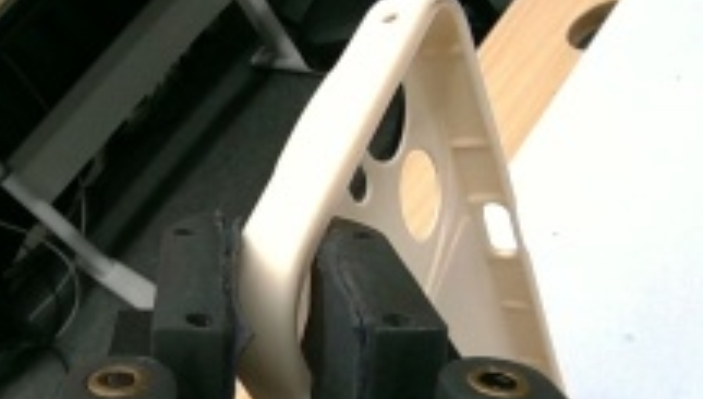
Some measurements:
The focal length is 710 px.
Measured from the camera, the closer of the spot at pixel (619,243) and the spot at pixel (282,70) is the spot at pixel (619,243).
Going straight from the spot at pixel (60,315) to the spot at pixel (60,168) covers 38 centimetres.
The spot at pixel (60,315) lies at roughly 169 centimetres from the camera.
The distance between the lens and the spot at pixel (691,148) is 40 centimetres.
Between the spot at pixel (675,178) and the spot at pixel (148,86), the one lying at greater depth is the spot at pixel (148,86).
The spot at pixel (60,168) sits 159 centimetres from the camera.
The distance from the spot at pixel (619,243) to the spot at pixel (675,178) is 4 centimetres.
